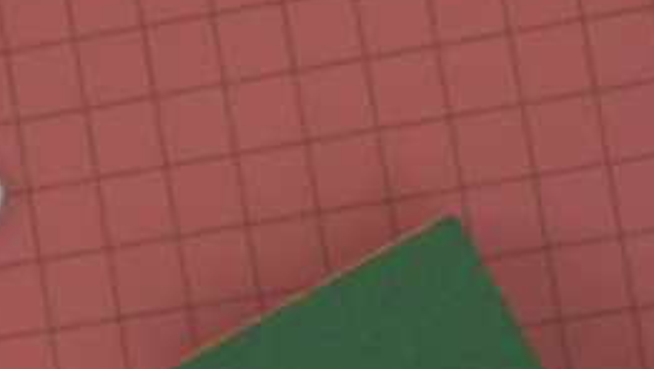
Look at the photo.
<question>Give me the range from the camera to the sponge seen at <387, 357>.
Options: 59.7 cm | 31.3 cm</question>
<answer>31.3 cm</answer>
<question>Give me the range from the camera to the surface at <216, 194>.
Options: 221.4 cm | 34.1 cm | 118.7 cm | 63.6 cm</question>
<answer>34.1 cm</answer>
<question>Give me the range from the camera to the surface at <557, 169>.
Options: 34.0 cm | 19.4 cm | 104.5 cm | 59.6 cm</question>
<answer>34.0 cm</answer>
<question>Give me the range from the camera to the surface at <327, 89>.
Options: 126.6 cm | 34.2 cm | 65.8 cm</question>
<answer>34.2 cm</answer>
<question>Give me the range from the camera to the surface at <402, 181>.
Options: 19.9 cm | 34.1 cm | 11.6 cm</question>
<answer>34.1 cm</answer>
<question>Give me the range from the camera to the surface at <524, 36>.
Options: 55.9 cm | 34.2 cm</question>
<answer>34.2 cm</answer>
